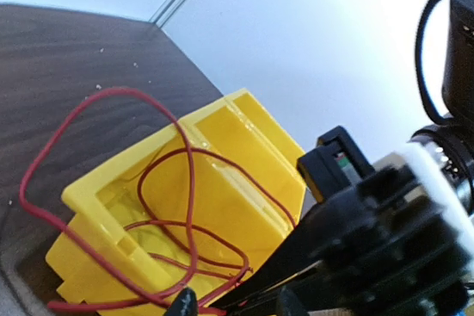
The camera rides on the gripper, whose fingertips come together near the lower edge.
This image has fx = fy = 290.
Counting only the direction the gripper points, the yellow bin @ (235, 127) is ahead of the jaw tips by 23.9 centimeters.
